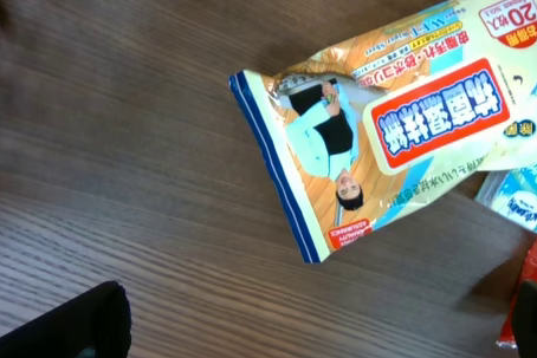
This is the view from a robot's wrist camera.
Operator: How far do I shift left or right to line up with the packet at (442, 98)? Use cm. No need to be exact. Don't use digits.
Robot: Right eight centimetres.
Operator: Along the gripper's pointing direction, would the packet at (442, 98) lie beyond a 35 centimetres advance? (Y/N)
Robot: N.
